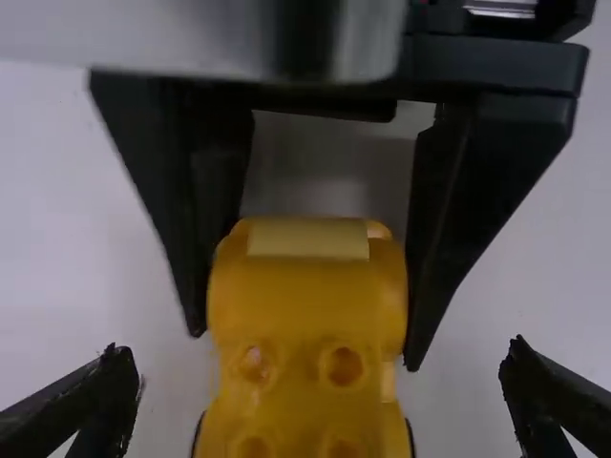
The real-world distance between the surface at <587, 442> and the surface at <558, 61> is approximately 2.7 inches.
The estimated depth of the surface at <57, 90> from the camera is 6.0 inches.
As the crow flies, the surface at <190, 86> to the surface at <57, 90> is 4.1 inches.
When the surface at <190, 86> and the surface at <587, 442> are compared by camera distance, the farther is the surface at <190, 86>.
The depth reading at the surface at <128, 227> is 5.5 inches.
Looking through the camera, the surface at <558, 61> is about 2.7 inches away.
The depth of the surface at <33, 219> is 5.5 inches.
